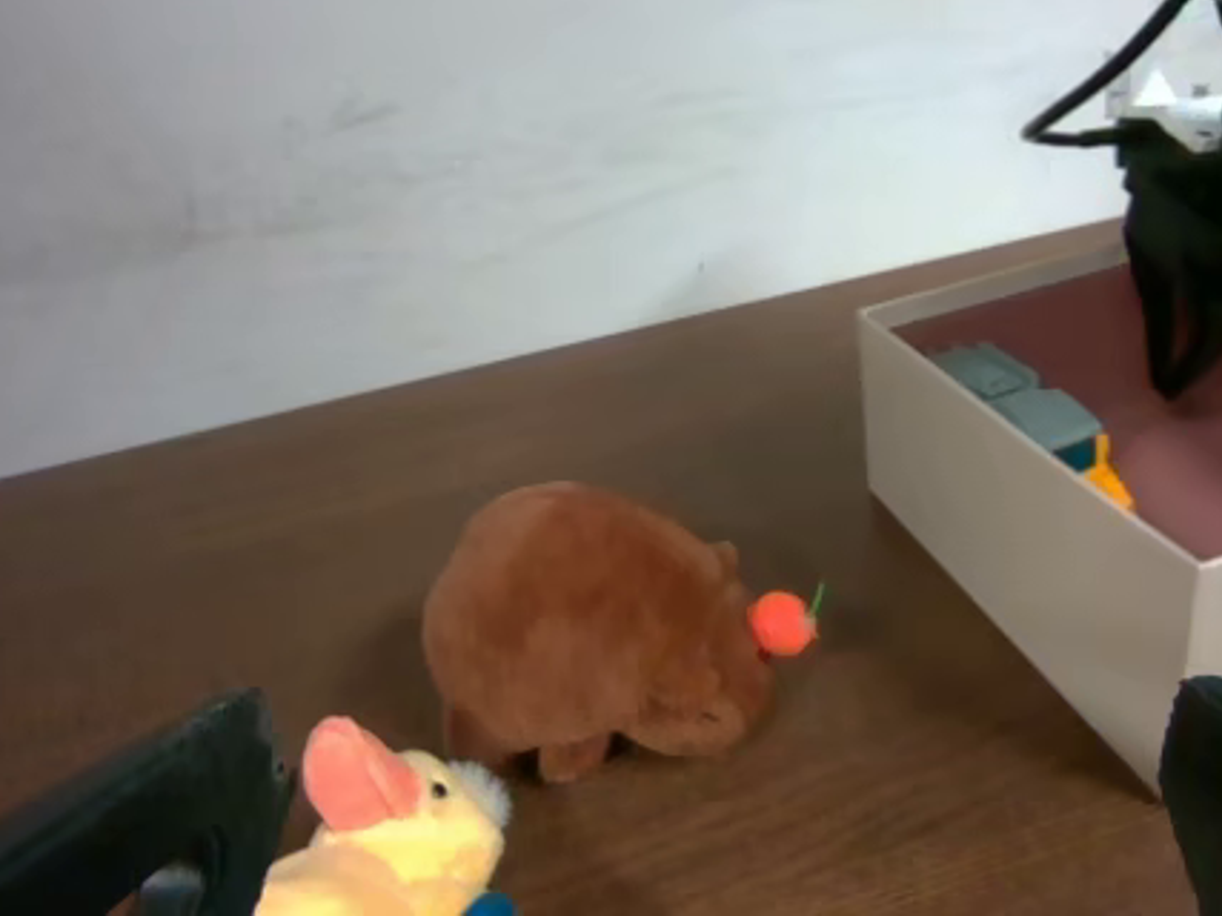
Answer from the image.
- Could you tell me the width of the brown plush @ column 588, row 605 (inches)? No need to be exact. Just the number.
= 4
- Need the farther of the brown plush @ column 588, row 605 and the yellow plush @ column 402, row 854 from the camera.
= brown plush
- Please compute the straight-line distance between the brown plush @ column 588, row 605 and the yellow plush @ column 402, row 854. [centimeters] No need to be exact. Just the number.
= 8
